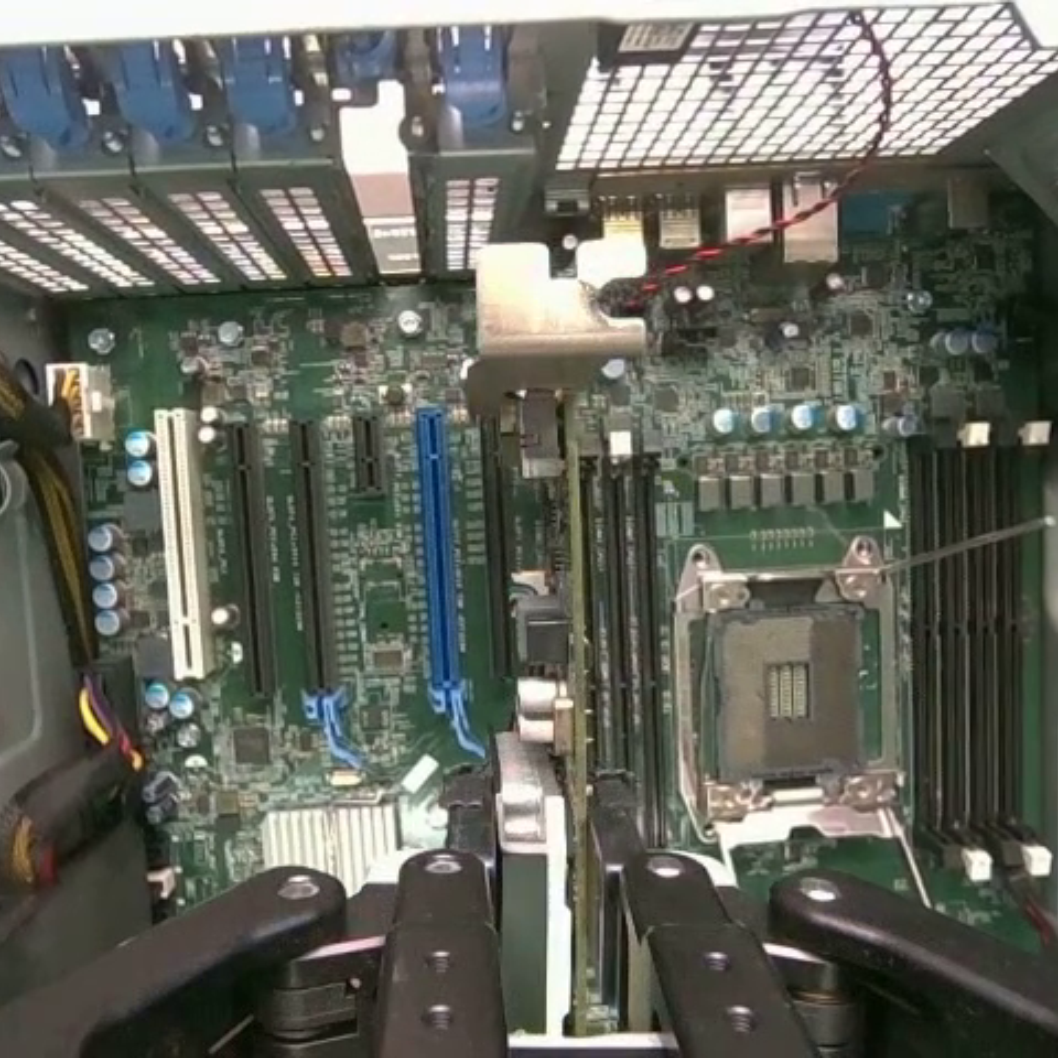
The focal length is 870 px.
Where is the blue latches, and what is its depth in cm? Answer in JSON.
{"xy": [159, 93], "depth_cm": 16.0}
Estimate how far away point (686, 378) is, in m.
0.29
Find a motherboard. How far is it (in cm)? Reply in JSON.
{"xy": [353, 618], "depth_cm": 28.8}
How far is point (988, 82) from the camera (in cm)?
20.2
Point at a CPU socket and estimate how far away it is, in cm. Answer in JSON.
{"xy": [783, 682], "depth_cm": 29.3}
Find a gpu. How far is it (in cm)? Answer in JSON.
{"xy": [532, 860], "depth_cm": 12.3}
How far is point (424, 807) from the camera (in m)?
0.29
